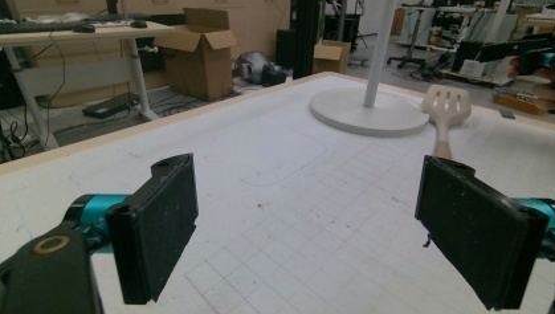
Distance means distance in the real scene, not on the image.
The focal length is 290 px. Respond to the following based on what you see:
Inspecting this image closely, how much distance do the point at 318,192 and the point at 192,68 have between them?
2.211m

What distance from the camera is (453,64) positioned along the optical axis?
3.054 metres

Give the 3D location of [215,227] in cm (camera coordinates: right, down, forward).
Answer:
(-5.8, 6.5, 26.7)

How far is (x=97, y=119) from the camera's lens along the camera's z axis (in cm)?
202.2

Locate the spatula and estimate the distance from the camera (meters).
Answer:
(445, 113), 0.487 meters

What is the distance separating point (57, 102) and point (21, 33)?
1.124 meters

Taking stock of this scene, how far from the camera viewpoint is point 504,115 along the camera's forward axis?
0.549 meters

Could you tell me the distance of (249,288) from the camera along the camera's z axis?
0.214m

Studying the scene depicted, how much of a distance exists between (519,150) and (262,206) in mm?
398

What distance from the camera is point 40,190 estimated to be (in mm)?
307

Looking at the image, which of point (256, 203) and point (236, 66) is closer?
point (256, 203)

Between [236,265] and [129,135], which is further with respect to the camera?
[129,135]

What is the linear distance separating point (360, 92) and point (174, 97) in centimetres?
210.7

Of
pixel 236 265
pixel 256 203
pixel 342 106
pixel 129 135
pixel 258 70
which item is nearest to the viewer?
pixel 236 265

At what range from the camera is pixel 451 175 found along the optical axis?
8.4cm

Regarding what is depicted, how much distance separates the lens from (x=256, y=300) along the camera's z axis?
206 millimetres

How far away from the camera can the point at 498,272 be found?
0.218ft

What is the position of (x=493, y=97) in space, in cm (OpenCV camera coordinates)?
(199.3, -55.0, 262.4)
